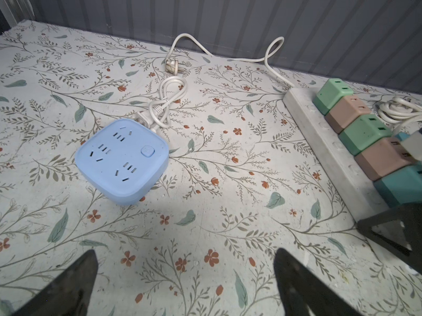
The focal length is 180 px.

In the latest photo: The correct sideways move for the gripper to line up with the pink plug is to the right.
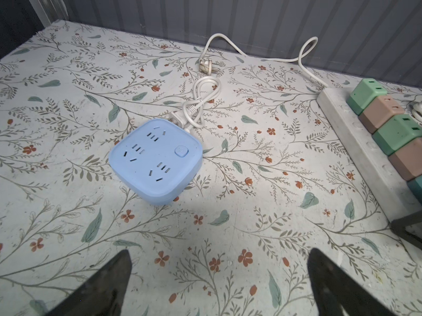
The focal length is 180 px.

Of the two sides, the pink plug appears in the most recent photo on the right.
